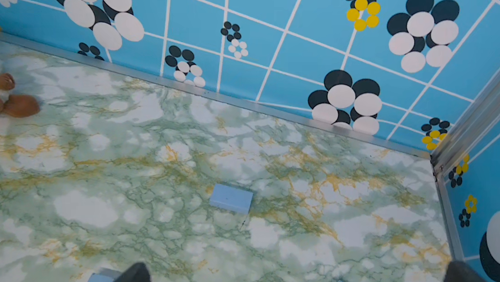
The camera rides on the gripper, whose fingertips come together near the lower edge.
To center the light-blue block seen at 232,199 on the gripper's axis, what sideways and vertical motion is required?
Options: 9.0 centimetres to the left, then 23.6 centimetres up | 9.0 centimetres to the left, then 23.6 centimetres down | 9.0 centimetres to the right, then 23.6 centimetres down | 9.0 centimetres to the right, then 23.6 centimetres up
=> 9.0 centimetres to the left, then 23.6 centimetres down
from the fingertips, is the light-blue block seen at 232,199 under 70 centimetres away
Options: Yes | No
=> Yes
